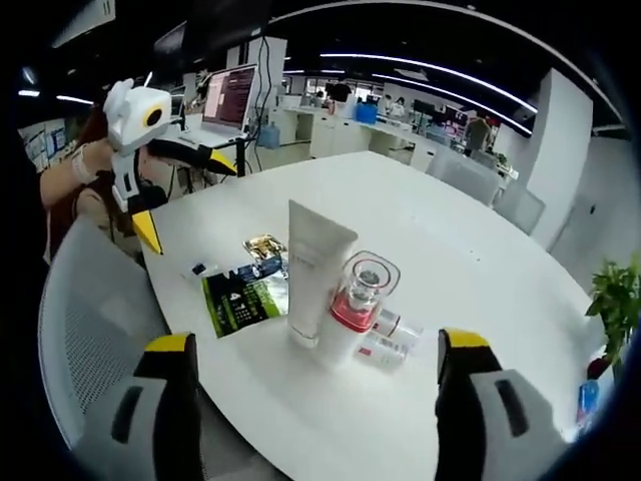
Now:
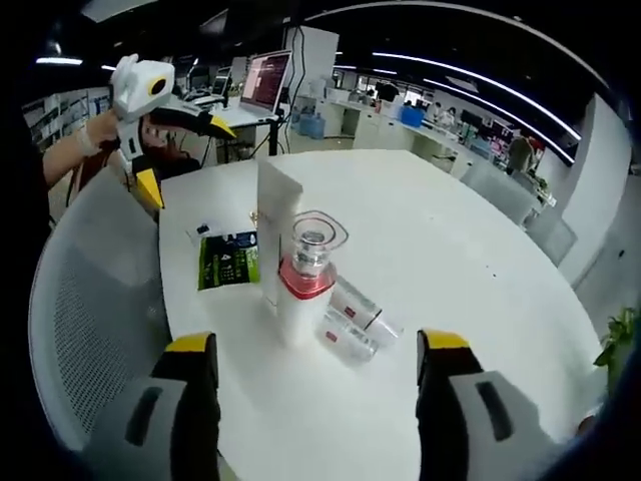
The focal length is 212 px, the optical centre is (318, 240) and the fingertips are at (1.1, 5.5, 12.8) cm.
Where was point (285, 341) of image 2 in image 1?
[327, 367]
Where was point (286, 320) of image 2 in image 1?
[330, 349]
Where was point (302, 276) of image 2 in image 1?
[357, 312]
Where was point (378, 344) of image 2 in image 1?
[407, 348]
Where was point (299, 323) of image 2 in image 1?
[347, 350]
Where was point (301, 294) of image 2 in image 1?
[359, 327]
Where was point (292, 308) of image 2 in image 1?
[342, 339]
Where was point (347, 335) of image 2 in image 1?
[379, 347]
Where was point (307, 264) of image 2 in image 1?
[363, 301]
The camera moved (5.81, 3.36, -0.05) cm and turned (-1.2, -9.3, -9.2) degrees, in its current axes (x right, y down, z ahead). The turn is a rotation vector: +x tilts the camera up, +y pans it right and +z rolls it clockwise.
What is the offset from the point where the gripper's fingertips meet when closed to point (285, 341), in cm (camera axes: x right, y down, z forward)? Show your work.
In image 1: (327, 367)
Lens distortion: large, but it has little effect on this depth
With the camera's turn undone = (327, 367) rotated by (1.2, 9.3, 9.2) degrees = (341, 365)
Disparity in x = 341 − 285 = 56 px
Pixels from centre = 341 − 318 = 23 px
Depth = (focal length × move right − pixels from centre × move ahead) ÷ disparity = (212 × 5.81 − 23 × (-0.05)) ÷ 56 = (1231.72 − (-1.15)) ÷ 56 = 1232.87 ÷ 56 = 22.0 cm
Right of the camera ≈ -3.7 cm
Down from the camera ≈ 11.5 cm
Offset = (right, down, depth) − fingertips = (-3.7, 11.5, 22.0) − (1.1, 5.5, 12.8) = (-4.8, 6.0, 9.2) cm
Between the fingers? no
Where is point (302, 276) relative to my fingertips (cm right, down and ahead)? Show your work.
In image 1: (357, 312)
Lens distortion: small
With the camera's turn undone = (357, 312) rotated by (1.2, 9.3, 9.2) degrees = (381, 318)
Disparity in x = 381 − 302 = 79 px
Pixels from centre = 381 − 318 = 63 px
Depth = (focal length × move right − pixels from centre × move ahead) ÷ disparity = (212 × 5.81 − 63 × (-0.05)) ÷ 79 = (1231.72 − (-3.15)) ÷ 79 = 1234.87 ÷ 79 = 15.6 cm
Right of the camera = (x − centre x) × depth ÷ focal length = (302 − 318) × 15.6 ÷ 212 = -1.2 cm
Down from the camera = (y − centre y) × depth ÷ focal length = (276 − 240) × 15.6 ÷ 212 = 2.6 cm
Offset = (right, down, depth) − fingertips = (-1.2, 2.6, 15.6) − (1.1, 5.5, 12.8) = (-2.3, -2.9, 2.8) cm
Between the fingers? no
